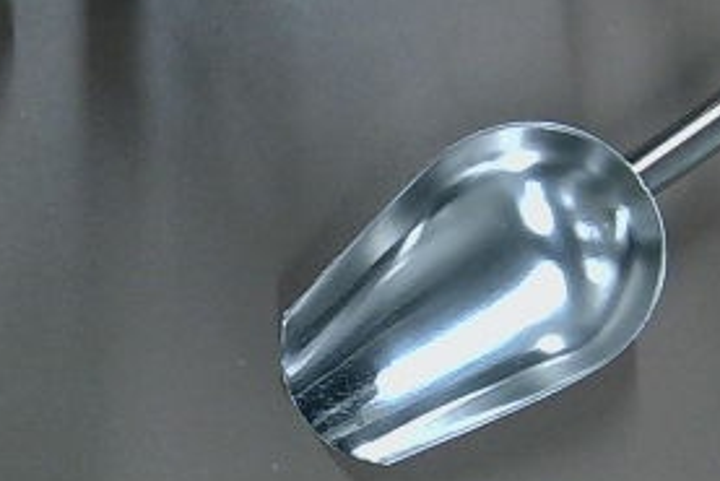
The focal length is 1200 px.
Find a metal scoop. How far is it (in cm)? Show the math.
Location: (505, 274)
Opposite edges: (529, 123), (636, 337)
Apparent span = sqrt((636 - 529)^2 + (337 - 123)^2) = 239 px
Real span: about 8.7 cm
Depth = focal length * real span / apparent span = 1200 * 8.7 / 239 = 43.7 cm
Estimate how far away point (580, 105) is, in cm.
48.6
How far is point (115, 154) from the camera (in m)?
0.487
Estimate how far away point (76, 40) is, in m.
0.494
